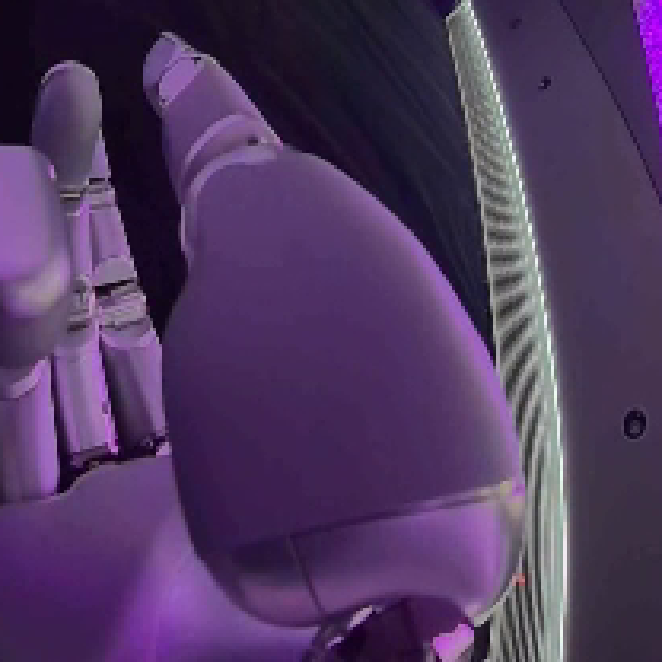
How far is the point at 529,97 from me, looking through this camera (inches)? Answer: 75.3
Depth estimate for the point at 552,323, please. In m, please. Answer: 1.462
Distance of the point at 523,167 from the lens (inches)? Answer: 71.1
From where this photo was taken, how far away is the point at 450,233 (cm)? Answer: 159.2
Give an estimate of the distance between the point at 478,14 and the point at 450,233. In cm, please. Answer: 159.4
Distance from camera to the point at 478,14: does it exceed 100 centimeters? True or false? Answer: True.
